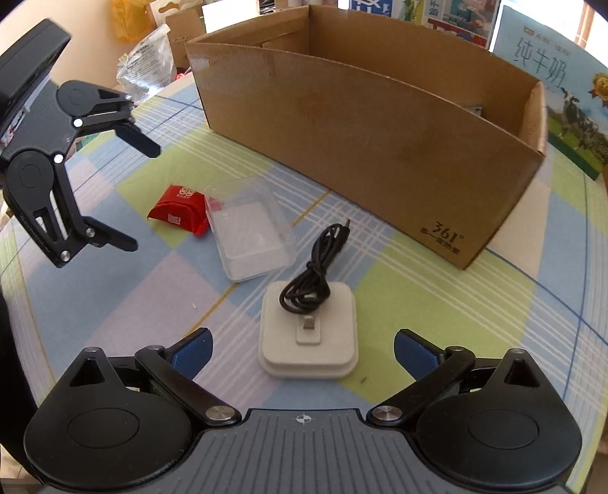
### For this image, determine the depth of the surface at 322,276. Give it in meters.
Roughly 0.173 m from the viewpoint.

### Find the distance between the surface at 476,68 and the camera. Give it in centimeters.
Roughly 22.6 cm from the viewpoint.

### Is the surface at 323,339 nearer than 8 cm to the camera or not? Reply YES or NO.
NO

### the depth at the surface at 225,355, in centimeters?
That's 18.5 cm.

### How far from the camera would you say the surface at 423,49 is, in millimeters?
Estimated at 252 mm.

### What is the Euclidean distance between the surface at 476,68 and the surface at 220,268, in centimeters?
Just about 35.5 cm.

